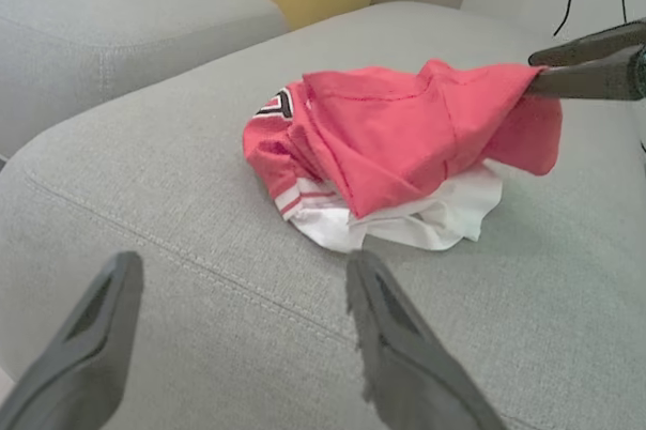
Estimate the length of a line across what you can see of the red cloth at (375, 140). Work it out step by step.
True size ≈ 22.3 cm
Edge pixels: (245, 154), (561, 122)
Size in pixels = √((561 - 245)² + (154 - 122)²) = 318 px
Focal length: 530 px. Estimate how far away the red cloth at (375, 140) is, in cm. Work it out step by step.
Distance from the camera = focal length × true size / size in pixels = 530 × 22.3 / 318 = 37.2 cm
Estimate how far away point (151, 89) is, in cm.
55.5
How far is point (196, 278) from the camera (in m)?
0.358
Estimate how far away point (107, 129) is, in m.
0.466
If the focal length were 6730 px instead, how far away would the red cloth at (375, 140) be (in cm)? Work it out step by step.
Distance from the camera = focal length × true size / size in pixels = 6730 × 22.3 / 318 = 471.9 cm
